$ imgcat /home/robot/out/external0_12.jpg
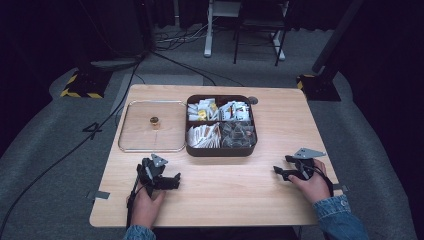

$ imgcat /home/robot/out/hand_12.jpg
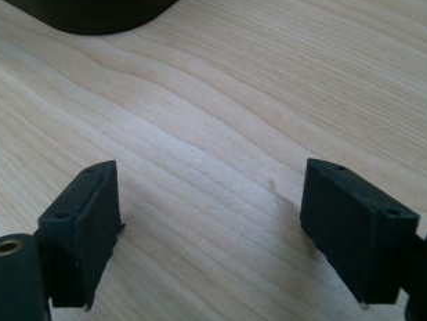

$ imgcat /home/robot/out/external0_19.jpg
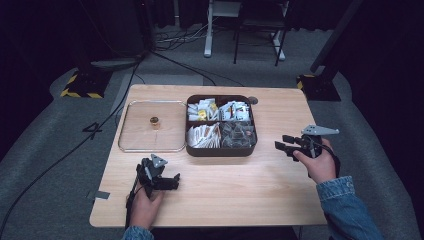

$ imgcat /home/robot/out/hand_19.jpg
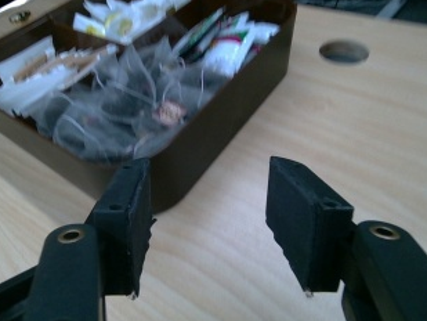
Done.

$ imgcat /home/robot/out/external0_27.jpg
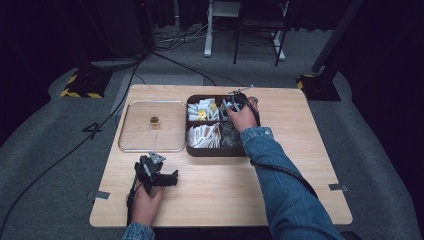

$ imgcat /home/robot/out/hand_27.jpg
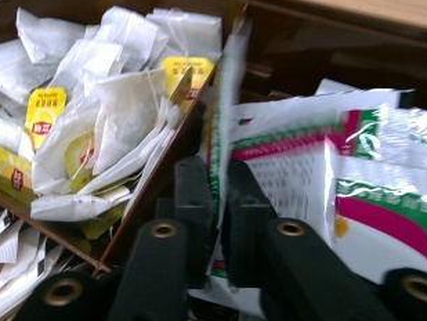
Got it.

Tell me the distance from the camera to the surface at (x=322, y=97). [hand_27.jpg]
13.8 cm

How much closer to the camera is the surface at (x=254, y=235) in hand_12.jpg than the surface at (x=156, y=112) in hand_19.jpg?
11.2 cm

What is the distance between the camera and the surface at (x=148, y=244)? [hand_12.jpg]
10.0 cm

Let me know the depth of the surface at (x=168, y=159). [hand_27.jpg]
11.5 cm

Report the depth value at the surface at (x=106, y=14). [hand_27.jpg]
15.6 cm

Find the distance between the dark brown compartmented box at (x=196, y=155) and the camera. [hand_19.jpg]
21.7 cm

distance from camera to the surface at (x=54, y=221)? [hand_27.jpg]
11.5 cm

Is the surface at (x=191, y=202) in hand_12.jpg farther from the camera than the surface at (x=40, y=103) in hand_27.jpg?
No

